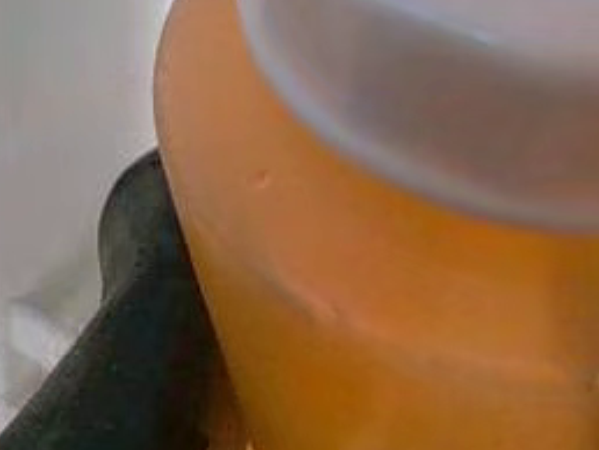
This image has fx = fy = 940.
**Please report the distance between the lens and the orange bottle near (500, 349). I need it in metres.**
0.05 metres.

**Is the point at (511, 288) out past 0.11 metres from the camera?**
Nope.

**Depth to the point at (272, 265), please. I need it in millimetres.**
56 millimetres.

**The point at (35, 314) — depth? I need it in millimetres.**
380 millimetres.

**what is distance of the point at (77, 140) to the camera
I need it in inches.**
14 inches.

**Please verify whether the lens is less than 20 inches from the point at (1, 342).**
Yep.

